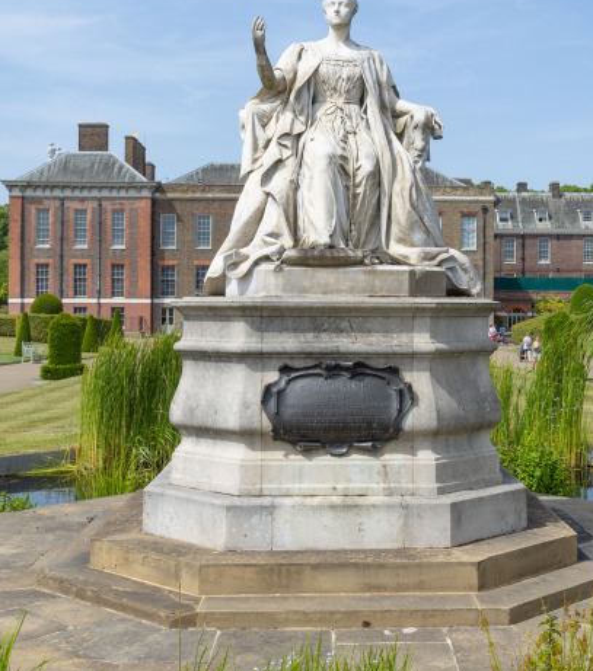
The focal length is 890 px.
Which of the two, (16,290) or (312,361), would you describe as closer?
(312,361)

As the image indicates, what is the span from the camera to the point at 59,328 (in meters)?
24.6

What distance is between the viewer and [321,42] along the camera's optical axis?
19.9 feet

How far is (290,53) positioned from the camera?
5990mm

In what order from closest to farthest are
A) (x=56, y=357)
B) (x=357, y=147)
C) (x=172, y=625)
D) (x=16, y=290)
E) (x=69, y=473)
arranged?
(x=172, y=625), (x=357, y=147), (x=69, y=473), (x=56, y=357), (x=16, y=290)

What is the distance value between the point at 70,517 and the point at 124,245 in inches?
1786

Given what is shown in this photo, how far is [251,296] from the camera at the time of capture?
5.45m

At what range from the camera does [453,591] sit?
4892 mm

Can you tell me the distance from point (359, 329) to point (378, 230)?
0.89 metres

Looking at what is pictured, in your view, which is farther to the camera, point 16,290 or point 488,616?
point 16,290

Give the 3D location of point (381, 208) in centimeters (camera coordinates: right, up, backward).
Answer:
(57, 85, -590)

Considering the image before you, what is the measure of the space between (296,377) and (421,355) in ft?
2.50

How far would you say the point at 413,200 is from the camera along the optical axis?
5911mm

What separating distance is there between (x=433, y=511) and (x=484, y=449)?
785mm

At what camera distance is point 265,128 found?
236 inches

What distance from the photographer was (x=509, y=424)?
9176 millimetres

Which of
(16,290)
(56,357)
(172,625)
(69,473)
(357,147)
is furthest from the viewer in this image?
(16,290)

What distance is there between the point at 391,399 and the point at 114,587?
6.16 ft

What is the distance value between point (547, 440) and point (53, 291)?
45.0 metres

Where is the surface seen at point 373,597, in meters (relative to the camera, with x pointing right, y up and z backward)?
(0.41, -1.39, -4.82)

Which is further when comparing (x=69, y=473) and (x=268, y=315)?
(x=69, y=473)

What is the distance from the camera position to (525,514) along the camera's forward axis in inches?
225

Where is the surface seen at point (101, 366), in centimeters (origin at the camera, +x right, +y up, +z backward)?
(-195, -30, -893)
